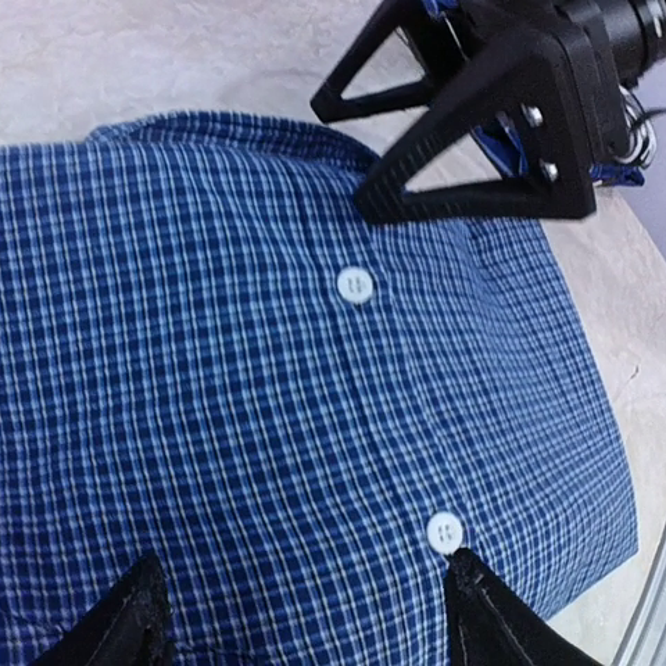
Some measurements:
Input: How far should the hand move laterally to line up with the blue cloth at (129, 368)? Spell it out.
Output: Fifty-one millimetres left.
Input: How far does the white button at (355, 280) sit from the gripper fingertips? Spell it out.
Output: One hundred six millimetres.
Input: how much further does the gripper need to advance to be level with the blue cloth at (129, 368)
Spell it out.
Output: Fifty-nine millimetres.
Input: How much up-down offset separates the blue cloth at (129, 368) from the TCP's approach line in the tool frame? Spell it out.
Output: Sixteen millimetres up.
